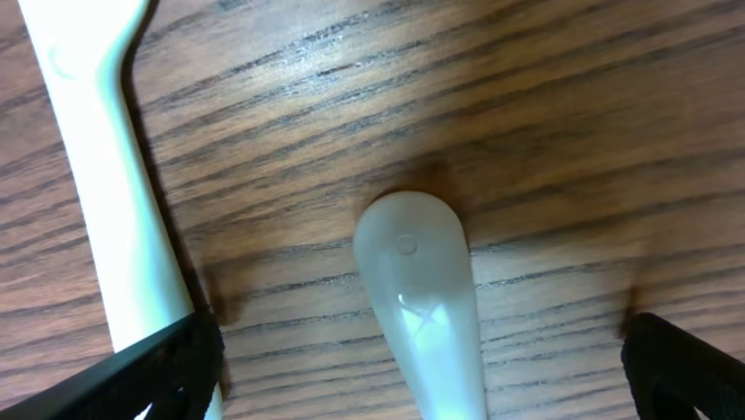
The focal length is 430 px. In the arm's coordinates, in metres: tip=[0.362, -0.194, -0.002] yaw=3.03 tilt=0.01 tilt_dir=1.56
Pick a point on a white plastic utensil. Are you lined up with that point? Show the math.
White plastic utensil: pixel (409, 242)
Spot straight below the gripper: (415, 338)
Gap right in the picture ≈ -0.001 m
Gap up in the picture ≈ 0.027 m
Picture right, in the arm's axes = (cos(yaw), sin(yaw)) = (cos(3.03), sin(3.03)) = (-0.994, 0.111)
Picture up, in the arm's axes = (-sin(yaw), cos(yaw)) = (-0.111, -0.994)
Move = gap right * picture right + gap up * picture up = -0.001 * (-0.994, 0.111) + 0.027 * (-0.111, -0.994) = (-0.002, -0.027) m
Goal = tip + move = (0.362, -0.194) + (-0.002, -0.027) = (0.360, -0.221) m
Distance to move = sqrt((-0.002)^2 + (-0.027)^2) = 0.027 m
Lined up (within 0.02 m)? 0.027 >= 0.02, so no
